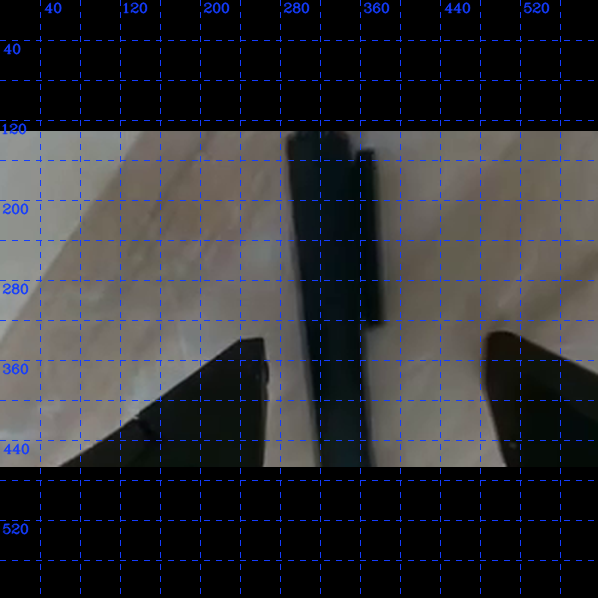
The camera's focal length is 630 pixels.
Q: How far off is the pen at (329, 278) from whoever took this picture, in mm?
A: Its depth is about 111 mm.
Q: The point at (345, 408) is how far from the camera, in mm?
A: The point at (345, 408) sits about 121 mm away.
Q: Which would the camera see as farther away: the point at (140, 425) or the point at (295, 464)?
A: I think the point at (295, 464).
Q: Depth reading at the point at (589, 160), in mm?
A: The depth is 101 mm.
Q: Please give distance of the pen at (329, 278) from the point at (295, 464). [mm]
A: I get 43 mm.
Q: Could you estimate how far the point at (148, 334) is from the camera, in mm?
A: 124 mm from the camera.
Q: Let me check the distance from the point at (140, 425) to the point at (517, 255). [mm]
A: Just about 70 mm.
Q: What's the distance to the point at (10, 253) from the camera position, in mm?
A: 120 mm from the camera.
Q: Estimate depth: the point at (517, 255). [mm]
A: I'd estimate 109 mm.
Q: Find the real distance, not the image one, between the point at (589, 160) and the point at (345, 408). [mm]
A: About 62 mm.
